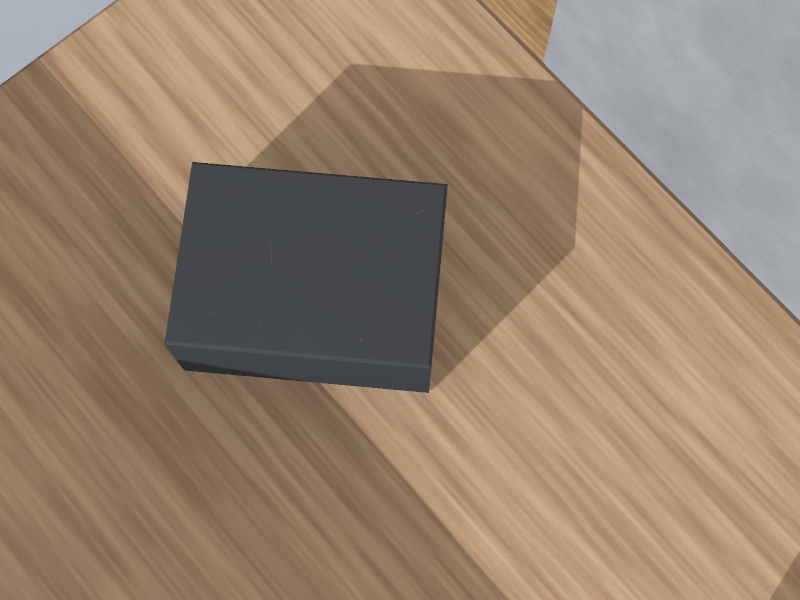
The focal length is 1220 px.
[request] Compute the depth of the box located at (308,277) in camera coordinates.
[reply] Around 11.6 inches
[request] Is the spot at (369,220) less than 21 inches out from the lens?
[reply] Yes
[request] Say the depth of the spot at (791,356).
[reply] Around 12.5 inches
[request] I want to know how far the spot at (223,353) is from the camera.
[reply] Around 11.5 inches
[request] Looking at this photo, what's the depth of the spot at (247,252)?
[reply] Around 11.6 inches
